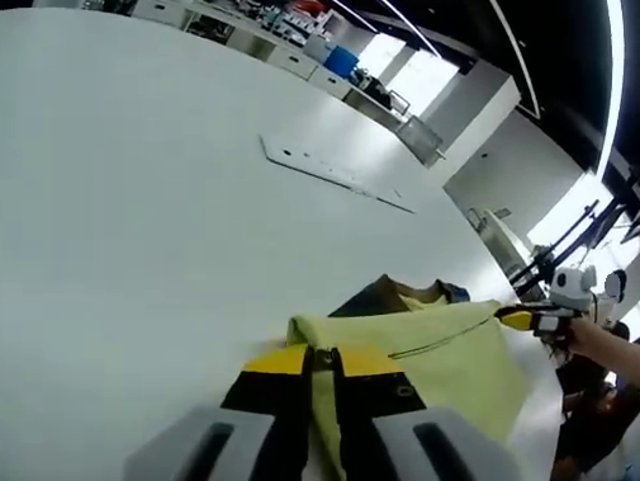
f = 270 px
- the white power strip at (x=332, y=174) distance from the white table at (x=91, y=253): 29.5cm.
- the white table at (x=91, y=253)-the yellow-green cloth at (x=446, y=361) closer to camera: The white table.
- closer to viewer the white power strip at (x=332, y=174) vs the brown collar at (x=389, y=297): The brown collar.
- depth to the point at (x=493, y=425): 16.8cm.
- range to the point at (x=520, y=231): 358.3cm.
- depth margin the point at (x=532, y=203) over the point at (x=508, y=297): 289.1cm.
